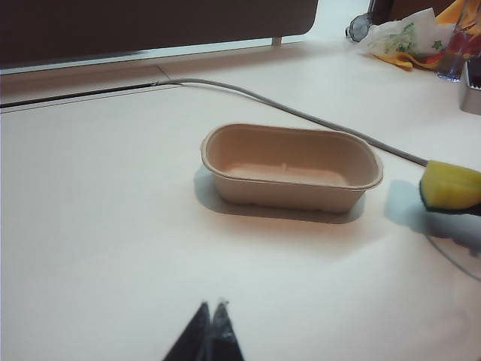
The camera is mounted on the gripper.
> Tell me the coordinates of the cleaning sponge in the camera's frame of reference, where the axes are x right, y down, z forward, in meters.
(0.188, 0.006, 0.318)
